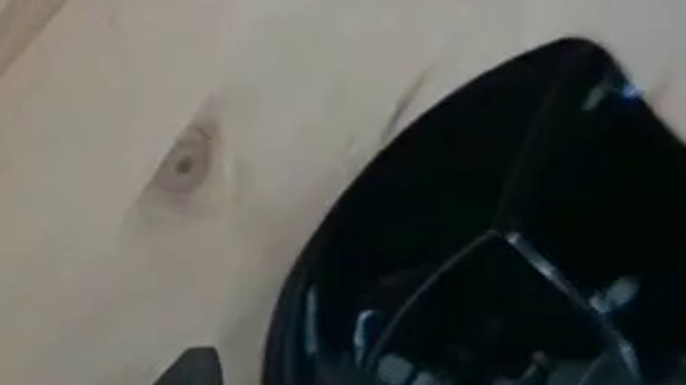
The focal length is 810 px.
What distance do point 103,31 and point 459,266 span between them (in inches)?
2.94

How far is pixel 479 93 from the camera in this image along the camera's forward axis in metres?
0.13

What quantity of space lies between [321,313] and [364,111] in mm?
48

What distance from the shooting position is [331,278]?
0.12m

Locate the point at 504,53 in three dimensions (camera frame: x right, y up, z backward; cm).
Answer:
(3.0, 2.6, -16.4)

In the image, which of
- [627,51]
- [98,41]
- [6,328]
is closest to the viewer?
[6,328]

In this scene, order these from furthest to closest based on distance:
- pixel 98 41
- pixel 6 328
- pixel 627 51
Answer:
1. pixel 627 51
2. pixel 98 41
3. pixel 6 328

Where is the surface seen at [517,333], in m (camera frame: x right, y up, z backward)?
(0.025, -0.021, -0.124)

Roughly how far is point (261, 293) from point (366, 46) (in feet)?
0.17

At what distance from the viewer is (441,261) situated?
0.12 metres

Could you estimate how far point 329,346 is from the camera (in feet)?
0.38

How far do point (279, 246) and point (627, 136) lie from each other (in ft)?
0.19

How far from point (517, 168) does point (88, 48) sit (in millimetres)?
76

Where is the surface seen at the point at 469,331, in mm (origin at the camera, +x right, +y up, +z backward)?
(18, -20, -122)

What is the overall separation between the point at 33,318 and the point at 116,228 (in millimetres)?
20

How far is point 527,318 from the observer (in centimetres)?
12.5

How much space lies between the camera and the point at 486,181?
0.13m

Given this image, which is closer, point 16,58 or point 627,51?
point 16,58

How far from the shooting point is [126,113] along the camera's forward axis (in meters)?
0.14

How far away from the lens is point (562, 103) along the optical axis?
13.4 cm

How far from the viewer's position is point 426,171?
0.13 metres

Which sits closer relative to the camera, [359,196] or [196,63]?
[359,196]
